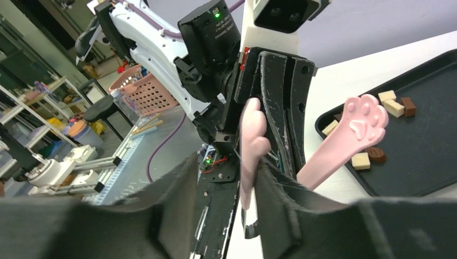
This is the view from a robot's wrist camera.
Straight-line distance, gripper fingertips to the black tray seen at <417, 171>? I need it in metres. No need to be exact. 0.37
